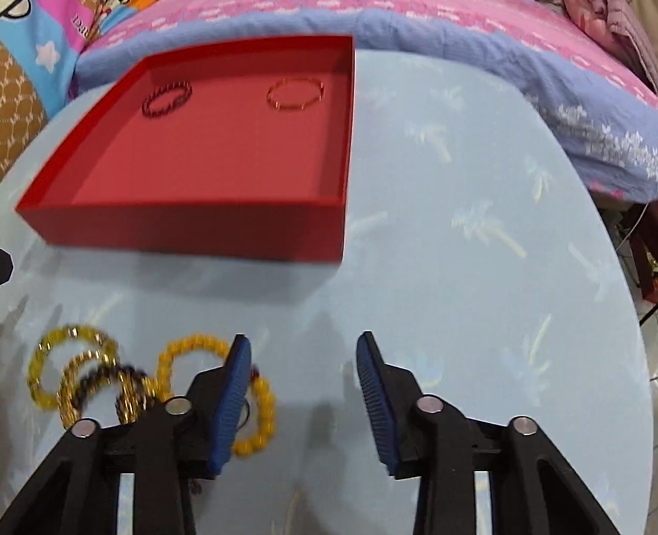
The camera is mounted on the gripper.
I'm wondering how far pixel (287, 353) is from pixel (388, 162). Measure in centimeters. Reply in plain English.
They're about 15.3 centimeters apart.
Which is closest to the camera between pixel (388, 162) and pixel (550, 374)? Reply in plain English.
It's pixel (550, 374).
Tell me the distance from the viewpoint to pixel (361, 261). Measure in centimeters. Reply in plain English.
Depth: 18.7 centimeters.
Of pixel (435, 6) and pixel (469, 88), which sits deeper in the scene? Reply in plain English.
Pixel (435, 6) is farther.
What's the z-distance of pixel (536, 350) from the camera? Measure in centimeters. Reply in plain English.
I'd say 15.6 centimeters.
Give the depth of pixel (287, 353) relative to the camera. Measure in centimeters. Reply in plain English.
Close to 16.1 centimeters.
